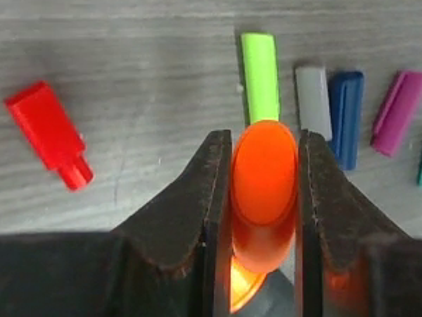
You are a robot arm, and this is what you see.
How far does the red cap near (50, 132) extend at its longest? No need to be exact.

It's 0.04 m long.

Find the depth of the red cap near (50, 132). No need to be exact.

I'd estimate 0.16 m.

